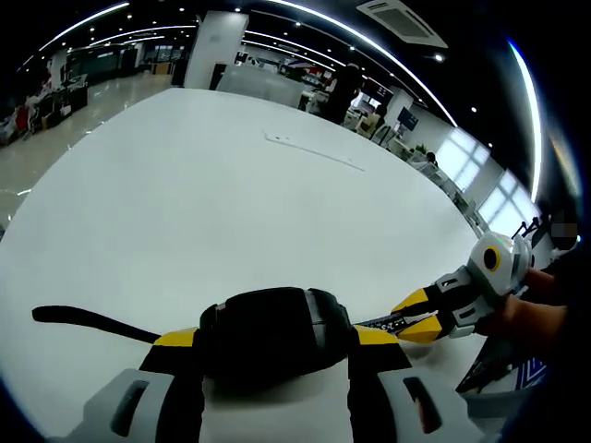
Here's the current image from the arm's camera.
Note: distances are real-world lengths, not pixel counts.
the spot at (288, 381) ↔ the spot at (227, 76) distance = 126.7 cm
distance between the spot at (228, 97) and the spot at (384, 101) = 578.3 cm
the spot at (295, 179) depth from viewpoint = 31.1 cm
lens-to-spot at (288, 381) distance = 12.1 cm
